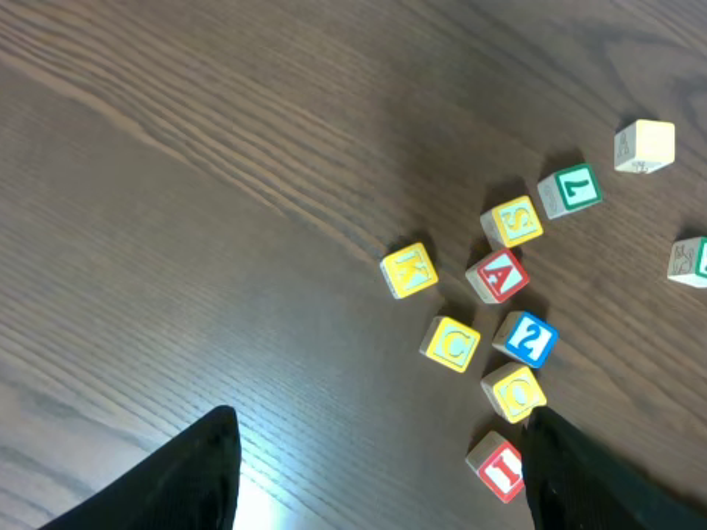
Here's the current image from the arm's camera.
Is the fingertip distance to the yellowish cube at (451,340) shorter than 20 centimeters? No.
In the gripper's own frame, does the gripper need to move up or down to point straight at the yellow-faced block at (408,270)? down
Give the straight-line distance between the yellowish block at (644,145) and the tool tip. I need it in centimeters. 34.6
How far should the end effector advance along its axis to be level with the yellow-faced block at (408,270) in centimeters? 22.3
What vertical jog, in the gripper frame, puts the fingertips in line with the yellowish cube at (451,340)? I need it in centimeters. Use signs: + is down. 11.8
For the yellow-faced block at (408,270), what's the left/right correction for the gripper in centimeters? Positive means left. -2.2
